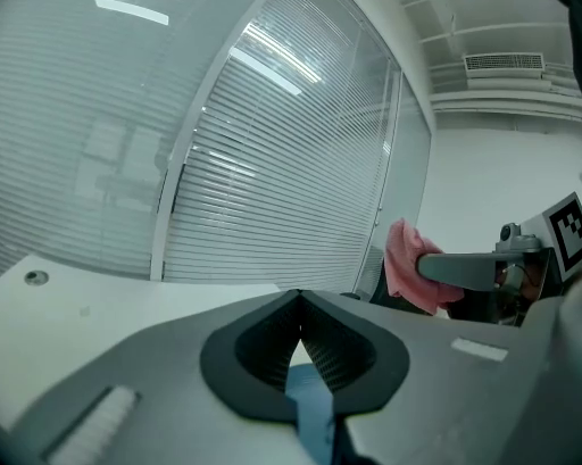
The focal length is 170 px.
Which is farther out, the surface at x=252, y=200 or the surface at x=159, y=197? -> the surface at x=252, y=200
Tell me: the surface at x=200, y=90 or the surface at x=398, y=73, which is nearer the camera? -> the surface at x=200, y=90
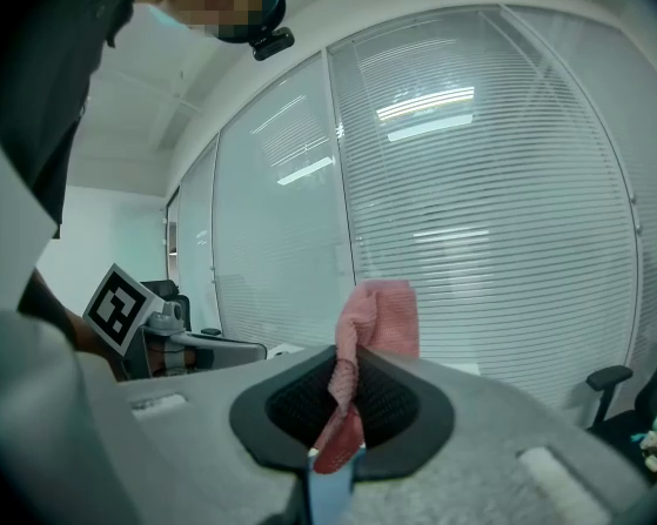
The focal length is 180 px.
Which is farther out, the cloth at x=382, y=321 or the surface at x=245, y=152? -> the surface at x=245, y=152
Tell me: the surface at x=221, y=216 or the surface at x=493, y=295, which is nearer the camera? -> the surface at x=493, y=295
